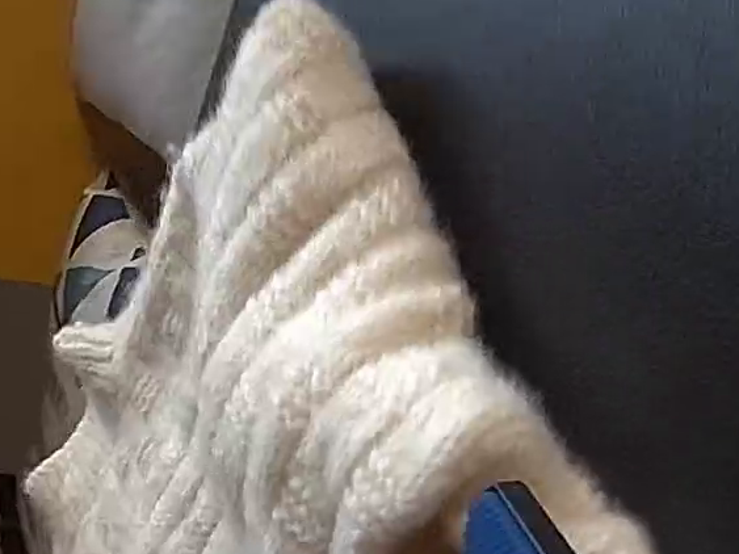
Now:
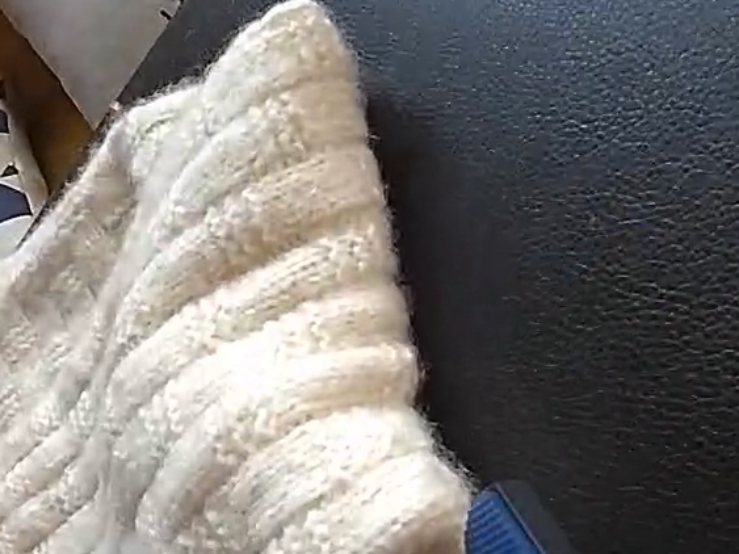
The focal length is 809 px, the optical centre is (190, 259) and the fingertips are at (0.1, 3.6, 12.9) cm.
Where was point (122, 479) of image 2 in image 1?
[226, 477]
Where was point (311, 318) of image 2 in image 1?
[353, 277]
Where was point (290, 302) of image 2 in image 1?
[334, 269]
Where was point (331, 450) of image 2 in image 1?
[382, 388]
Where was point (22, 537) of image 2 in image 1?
out of view
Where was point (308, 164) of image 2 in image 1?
[324, 139]
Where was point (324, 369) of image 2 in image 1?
[367, 317]
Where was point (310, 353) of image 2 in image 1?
[356, 309]
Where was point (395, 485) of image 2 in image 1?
[445, 405]
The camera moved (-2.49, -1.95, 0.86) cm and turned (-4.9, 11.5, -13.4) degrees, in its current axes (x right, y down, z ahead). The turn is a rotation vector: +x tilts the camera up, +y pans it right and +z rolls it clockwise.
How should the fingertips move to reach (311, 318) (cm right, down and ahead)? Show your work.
Same point in image 1: (353, 277)
Lens distortion: small
Corrected for the turn = (353, 277) rotated by (4.9, -11.5, 13.4) degrees = (189, 226)
Parallax in x = 189 - 311 = -122 px
Pixels from centre = 189 - 190 = -1 px
Depth = (focal length × move right - pixels from centre × move ahead) / parallax = (809 × (-2.49) - (-1) × 0.86) / (-122) = (-2014.41 - (-0.86)) / (-122) = -2013.55 / (-122) = 16.5 cm
Right of the camera = (x - centre x) × depth / focal length = (311 - 190) × 16.5 / 809 = 2.5 cm
Down from the camera = (y - centre y) × depth / focal length = (318 - 259) × 16.5 / 809 = 1.2 cm
Offset = (right, down, depth) - fingertips = (2.5, 1.2, 16.5) - (0.1, 3.6, 12.9) = (2.4, -2.4, 3.6) cm
If I closed now, would that point be between the fingertips? no
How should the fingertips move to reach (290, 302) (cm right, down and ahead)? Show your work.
Same point in image 1: (334, 269)
Lens distortion: small
Corrected for the turn = (334, 269) rotated by (4.9, -11.5, 13.4) degrees = (173, 214)
Parallax in x = 173 - 290 = -117 px
Pixels from centre = 173 - 190 = -17 px
Depth = (focal length × move right - pixels from centre × move ahead) / parallax = (809 × (-2.49) - (-17) × 0.86) / (-117) = (-2014.41 - (-14.62)) / (-117) = -1999.79 / (-117) = 17.1 cm
Right of the camera = (x - centre x) × depth / focal length = (290 - 190) × 17.1 / 809 = 2.1 cm
Down from the camera = (y - centre y) × depth / focal length = (302 - 259) × 17.1 / 809 = 0.9 cm
Offset = (right, down, depth) - fingertips = (2.1, 0.9, 17.1) - (0.1, 3.6, 12.9) = (2.0, -2.7, 4.2) cm
If I closed now, would that point be between the fingertips? no
